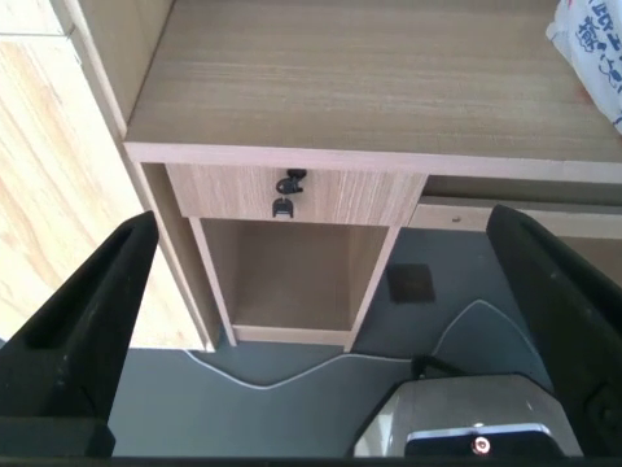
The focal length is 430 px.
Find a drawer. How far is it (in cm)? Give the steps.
Position in the image: (222, 192)
Endpoints: (174, 189), (416, 200)
Span in pixels = sqrt((416 - 174)**2 + (200 - 189)**2) = 242 px
Physical span ~ 28.2 cm
Distance from the camera = focal length * physical span / span in pixels = 430 * 28.2 / 242 = 50.1 cm
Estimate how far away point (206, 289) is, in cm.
81.5
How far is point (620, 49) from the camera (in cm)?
40.3
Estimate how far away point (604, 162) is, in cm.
41.3
